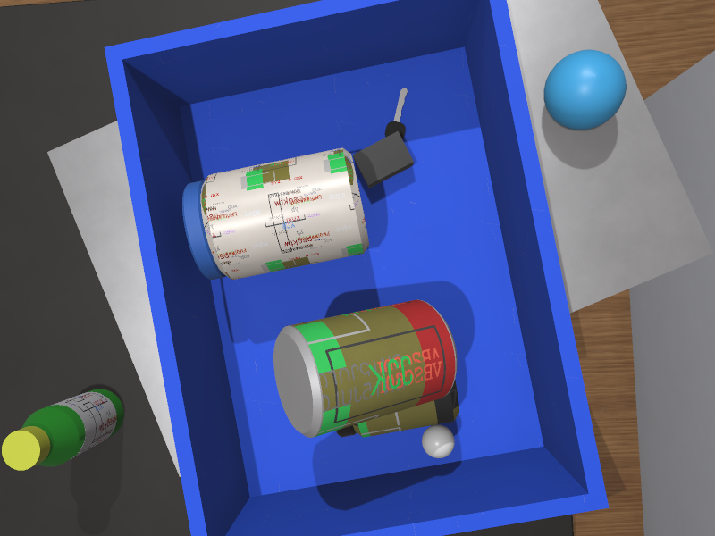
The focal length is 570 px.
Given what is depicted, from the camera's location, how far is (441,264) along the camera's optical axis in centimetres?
53.2

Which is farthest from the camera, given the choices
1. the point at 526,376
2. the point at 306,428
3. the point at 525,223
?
the point at 526,376

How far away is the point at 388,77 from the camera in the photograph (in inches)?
21.20

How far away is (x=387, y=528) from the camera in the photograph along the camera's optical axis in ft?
1.36

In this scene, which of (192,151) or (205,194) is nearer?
(205,194)

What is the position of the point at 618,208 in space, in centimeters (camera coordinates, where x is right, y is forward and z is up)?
(24.0, 52.7, 5.5)

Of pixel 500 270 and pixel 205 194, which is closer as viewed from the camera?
pixel 205 194

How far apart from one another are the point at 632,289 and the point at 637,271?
2.129ft

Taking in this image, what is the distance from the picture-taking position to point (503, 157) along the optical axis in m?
0.47

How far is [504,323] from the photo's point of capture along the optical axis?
0.53 m

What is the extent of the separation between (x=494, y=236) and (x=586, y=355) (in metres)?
0.71

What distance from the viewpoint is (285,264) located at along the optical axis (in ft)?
1.51

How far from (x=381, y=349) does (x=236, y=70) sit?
0.28 meters

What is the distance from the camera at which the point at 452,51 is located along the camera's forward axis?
1.758ft

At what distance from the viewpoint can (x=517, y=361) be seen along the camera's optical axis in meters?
0.53

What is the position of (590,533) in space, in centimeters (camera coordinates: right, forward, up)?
(45.4, 111.8, -51.8)

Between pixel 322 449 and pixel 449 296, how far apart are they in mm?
185
